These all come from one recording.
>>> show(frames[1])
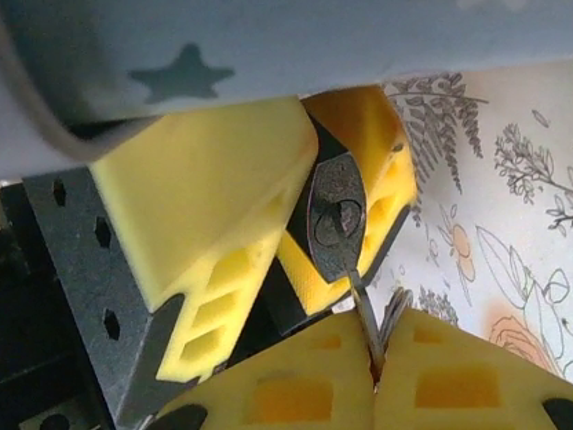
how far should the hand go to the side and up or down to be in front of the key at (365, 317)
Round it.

left: 0 centimetres, then up: 1 centimetre

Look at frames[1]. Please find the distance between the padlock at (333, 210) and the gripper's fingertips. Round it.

3 centimetres

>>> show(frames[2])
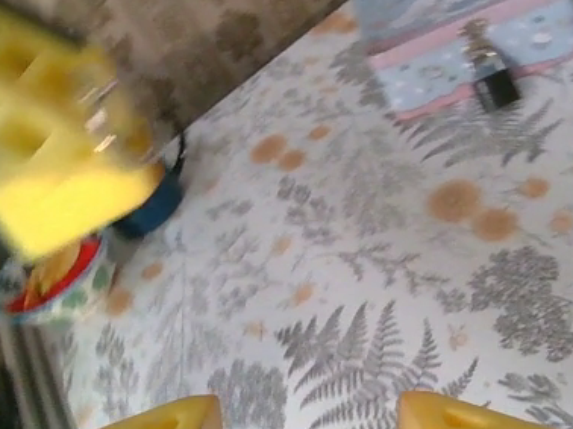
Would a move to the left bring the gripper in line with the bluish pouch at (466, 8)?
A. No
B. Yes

A

